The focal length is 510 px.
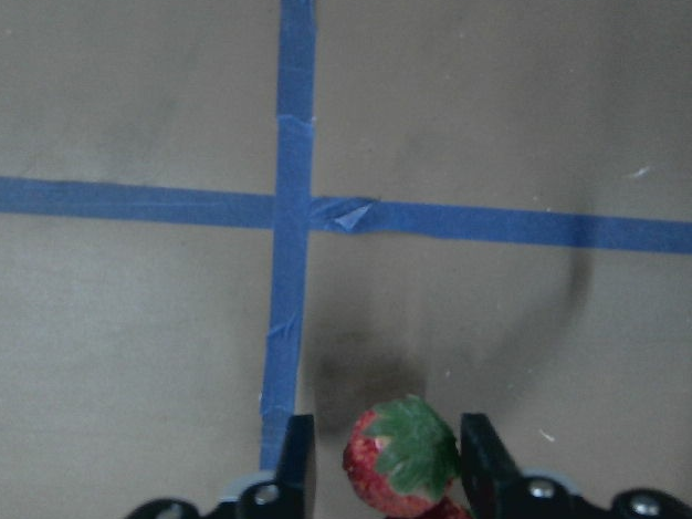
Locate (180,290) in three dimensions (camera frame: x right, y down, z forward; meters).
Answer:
(-0.049, 0.009, 0.151)

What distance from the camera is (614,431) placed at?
170 mm

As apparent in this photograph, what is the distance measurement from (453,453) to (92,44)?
0.482 ft

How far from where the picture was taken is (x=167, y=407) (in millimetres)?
158

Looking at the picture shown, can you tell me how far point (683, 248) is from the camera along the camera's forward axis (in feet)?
0.520

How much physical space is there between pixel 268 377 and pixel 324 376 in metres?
0.017

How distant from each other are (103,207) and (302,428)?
0.084 m

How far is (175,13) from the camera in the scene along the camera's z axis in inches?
5.36

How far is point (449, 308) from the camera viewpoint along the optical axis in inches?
6.20

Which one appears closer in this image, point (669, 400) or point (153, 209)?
point (153, 209)

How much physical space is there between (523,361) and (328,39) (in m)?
0.113

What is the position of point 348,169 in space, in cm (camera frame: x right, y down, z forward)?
(0.1, -2.6, 14.7)

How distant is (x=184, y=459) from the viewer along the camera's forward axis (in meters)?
0.162

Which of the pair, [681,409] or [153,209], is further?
[681,409]

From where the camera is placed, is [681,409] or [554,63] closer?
[554,63]

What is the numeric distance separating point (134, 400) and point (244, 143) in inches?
3.34

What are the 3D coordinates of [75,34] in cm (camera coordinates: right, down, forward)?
(-7.2, -5.9, 13.6)

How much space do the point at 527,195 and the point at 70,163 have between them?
0.131 meters

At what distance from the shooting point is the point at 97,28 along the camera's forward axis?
0.445 feet

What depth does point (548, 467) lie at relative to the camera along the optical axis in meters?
0.171

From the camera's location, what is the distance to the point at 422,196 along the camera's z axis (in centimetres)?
15.0
